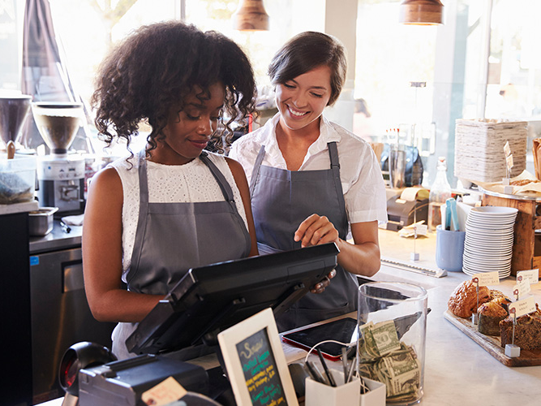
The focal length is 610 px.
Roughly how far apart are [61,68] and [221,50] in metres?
2.88

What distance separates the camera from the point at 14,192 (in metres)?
3.04

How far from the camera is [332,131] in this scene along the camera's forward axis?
7.03ft

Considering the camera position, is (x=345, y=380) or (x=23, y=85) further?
(x=23, y=85)

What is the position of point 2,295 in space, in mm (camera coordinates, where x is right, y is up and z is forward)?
(-1297, -450, 2969)

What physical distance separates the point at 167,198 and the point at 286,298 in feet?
1.88

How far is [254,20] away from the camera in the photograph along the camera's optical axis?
372 cm

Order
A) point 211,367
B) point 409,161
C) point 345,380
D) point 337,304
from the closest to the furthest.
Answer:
point 345,380
point 211,367
point 337,304
point 409,161

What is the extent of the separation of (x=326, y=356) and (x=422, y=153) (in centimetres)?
280

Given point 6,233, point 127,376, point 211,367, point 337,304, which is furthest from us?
point 6,233

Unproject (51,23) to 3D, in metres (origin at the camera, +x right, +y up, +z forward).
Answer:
(-1.46, 1.20, 4.09)

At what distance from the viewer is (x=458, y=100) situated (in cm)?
465

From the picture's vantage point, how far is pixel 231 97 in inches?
69.6

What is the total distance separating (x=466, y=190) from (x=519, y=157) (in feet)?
1.06

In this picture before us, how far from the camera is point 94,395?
1.03 meters

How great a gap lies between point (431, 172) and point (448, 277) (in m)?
2.01

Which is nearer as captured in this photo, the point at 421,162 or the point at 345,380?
the point at 345,380

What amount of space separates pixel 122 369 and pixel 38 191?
281cm

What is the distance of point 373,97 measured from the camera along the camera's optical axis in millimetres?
4878

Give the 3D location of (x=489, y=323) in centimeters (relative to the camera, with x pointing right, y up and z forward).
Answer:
(67, -37, 186)

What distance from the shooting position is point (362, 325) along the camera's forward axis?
54.0 inches

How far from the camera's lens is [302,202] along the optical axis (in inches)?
82.8

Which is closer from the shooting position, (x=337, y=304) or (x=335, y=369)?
(x=335, y=369)
